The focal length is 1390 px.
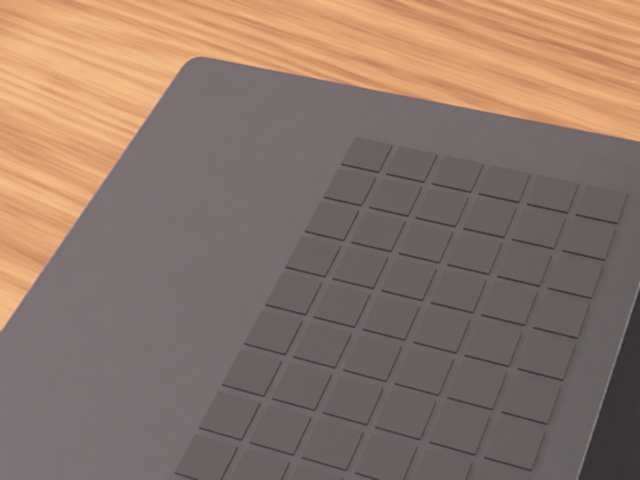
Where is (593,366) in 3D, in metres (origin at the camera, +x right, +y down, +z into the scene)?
(0.094, 0.043, 0.474)

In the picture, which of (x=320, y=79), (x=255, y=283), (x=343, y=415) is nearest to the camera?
(x=343, y=415)

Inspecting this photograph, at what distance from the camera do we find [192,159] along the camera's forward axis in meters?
0.563

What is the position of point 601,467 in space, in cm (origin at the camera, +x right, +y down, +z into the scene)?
(7.8, 6.3, 38.5)

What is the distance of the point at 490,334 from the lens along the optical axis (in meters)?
0.487

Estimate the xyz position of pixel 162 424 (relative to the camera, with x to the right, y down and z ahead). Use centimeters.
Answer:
(-5.4, 6.3, 47.5)

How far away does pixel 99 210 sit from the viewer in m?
0.548

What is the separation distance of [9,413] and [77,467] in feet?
0.118

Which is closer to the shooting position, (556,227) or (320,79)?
(556,227)

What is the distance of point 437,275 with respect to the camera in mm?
509

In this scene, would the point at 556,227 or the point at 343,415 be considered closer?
the point at 343,415

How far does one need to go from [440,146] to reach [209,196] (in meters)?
0.094

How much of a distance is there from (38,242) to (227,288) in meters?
0.092

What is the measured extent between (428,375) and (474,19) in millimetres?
212

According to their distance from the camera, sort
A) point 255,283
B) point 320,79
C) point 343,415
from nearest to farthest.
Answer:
point 343,415 < point 255,283 < point 320,79

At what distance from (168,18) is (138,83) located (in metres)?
0.046

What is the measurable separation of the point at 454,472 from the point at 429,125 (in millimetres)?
166

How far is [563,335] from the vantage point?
1.589 ft

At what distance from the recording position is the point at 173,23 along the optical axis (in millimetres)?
646

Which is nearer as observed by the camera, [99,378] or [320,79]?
[99,378]

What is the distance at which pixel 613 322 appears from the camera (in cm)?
48.6

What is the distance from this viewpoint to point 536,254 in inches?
20.07

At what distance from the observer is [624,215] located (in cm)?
52.0
